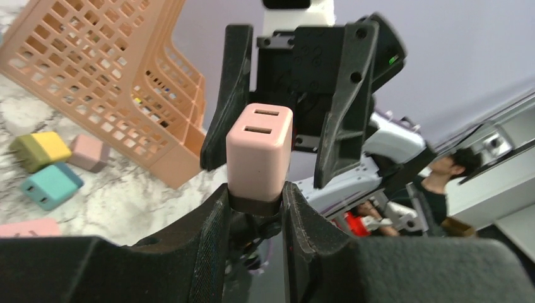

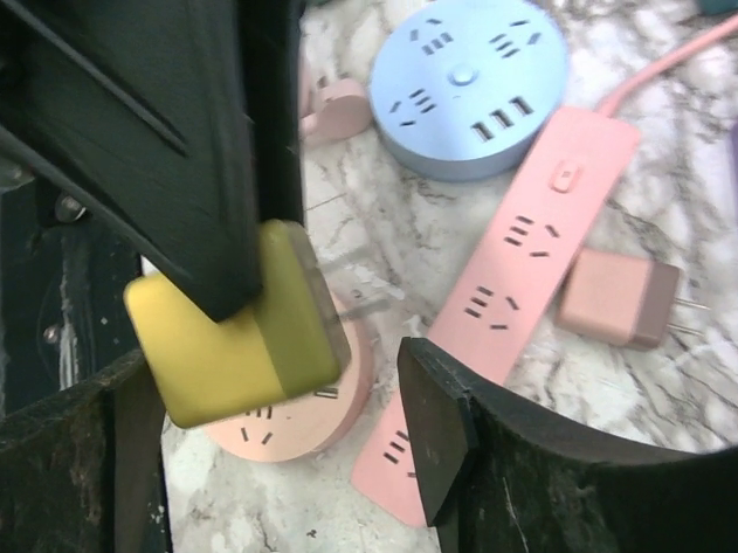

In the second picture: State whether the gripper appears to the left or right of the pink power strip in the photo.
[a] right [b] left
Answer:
b
